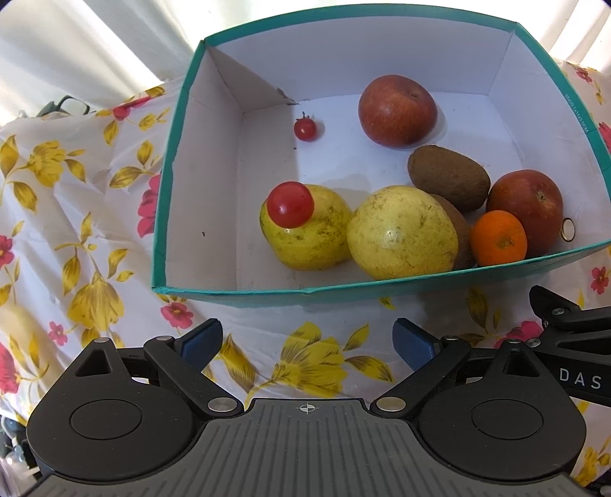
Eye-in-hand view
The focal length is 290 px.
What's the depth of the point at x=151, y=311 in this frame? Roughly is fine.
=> The range from the camera to the point at x=151, y=311 is 9 inches.
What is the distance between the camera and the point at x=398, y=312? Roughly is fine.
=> The image puts the point at x=398, y=312 at a depth of 8 inches.
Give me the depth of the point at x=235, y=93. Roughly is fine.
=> Looking through the camera, the point at x=235, y=93 is about 10 inches away.
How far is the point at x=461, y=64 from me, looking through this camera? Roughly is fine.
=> The camera is separated from the point at x=461, y=64 by 8 inches.
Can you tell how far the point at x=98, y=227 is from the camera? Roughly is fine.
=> The scene depth at the point at x=98, y=227 is 10 inches.
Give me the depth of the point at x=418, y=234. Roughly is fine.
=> In camera coordinates, the point at x=418, y=234 has a depth of 5 inches.
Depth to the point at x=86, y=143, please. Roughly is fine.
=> The z-distance from the camera to the point at x=86, y=143 is 10 inches.
